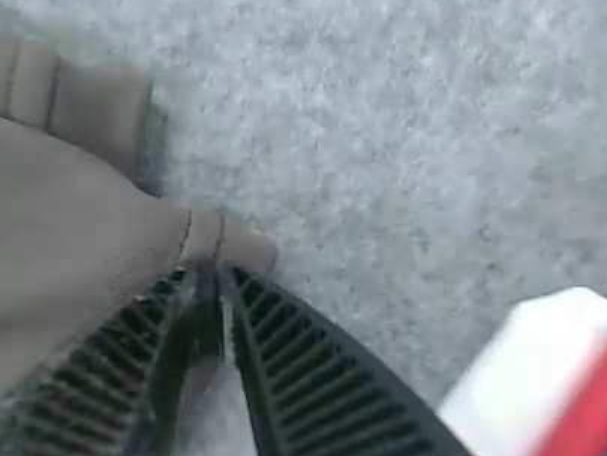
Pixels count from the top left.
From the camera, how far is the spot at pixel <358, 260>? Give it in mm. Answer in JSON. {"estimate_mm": 153}
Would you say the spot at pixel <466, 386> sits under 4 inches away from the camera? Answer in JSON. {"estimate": false}
